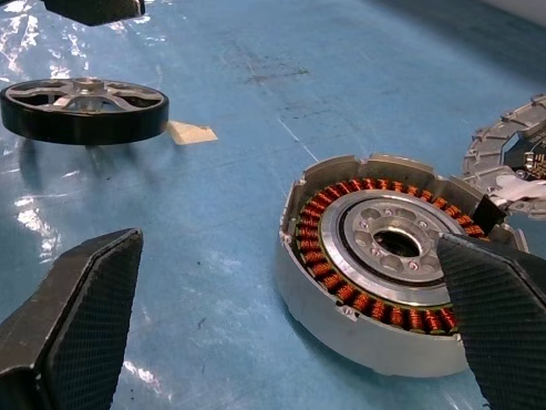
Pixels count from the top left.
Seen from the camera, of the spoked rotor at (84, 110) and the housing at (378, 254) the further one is the spoked rotor.
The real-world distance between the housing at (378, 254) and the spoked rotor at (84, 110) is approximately 14.5 cm.
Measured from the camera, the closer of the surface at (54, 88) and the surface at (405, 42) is the surface at (54, 88).
